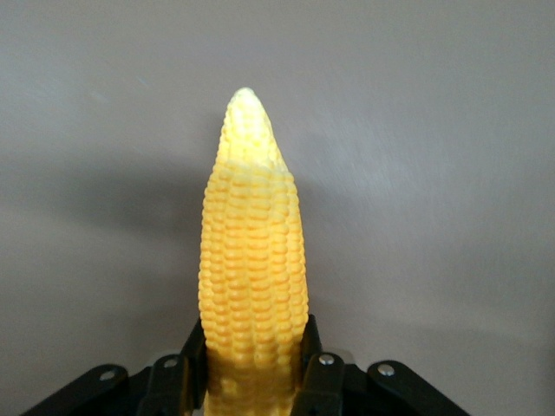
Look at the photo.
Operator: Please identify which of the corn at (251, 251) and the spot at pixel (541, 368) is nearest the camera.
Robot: corn at (251, 251)
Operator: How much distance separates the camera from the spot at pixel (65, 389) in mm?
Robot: 101
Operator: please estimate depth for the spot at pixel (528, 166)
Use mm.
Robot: 175
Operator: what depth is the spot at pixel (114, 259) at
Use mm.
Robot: 175
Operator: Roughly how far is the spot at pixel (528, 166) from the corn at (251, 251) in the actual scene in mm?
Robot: 154
